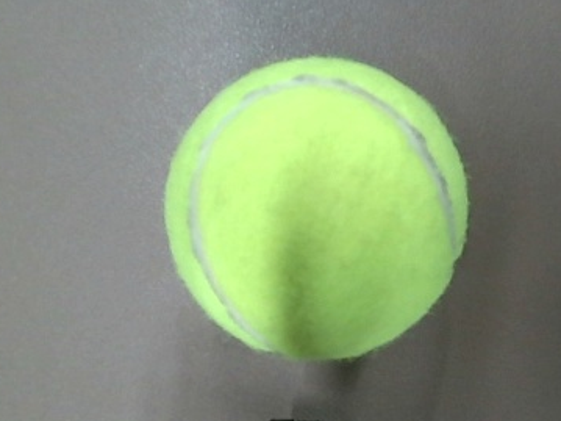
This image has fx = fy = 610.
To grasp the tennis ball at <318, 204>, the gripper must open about 6.3 cm.
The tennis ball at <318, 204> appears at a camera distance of 11.4 cm.
